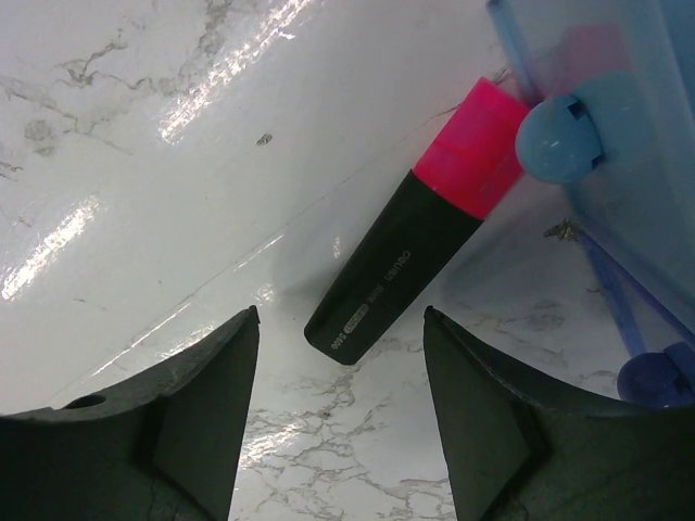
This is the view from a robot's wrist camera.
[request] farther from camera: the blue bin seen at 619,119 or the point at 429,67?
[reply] point at 429,67
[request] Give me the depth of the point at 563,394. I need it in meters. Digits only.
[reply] 0.075
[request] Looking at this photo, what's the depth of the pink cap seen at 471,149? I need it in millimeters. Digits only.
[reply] 120
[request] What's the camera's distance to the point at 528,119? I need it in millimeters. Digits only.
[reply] 98
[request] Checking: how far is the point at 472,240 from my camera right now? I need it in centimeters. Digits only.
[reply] 14.4
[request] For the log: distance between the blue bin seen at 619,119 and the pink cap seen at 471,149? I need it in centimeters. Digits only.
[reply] 4.5
